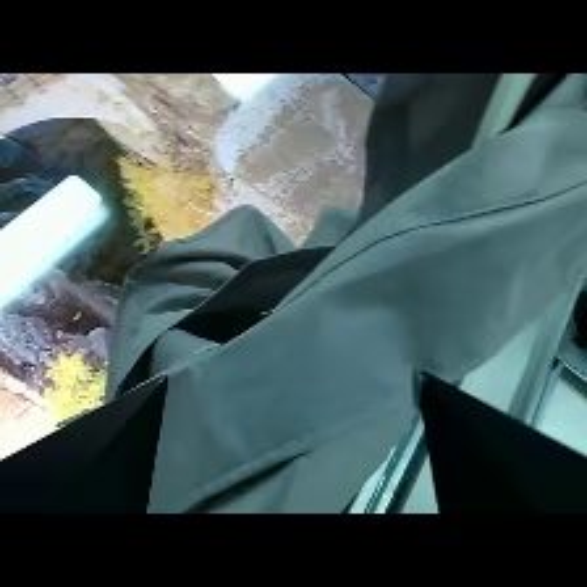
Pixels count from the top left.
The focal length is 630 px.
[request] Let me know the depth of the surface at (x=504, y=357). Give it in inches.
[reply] 26.8 inches
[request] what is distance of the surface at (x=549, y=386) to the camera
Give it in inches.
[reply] 27.1 inches
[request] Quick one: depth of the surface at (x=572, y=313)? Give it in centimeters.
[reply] 71.4 centimeters
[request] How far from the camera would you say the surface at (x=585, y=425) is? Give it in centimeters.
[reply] 68.2 centimeters
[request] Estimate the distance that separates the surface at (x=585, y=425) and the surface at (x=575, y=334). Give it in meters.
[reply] 0.104 meters
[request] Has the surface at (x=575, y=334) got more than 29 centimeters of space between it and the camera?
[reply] Yep
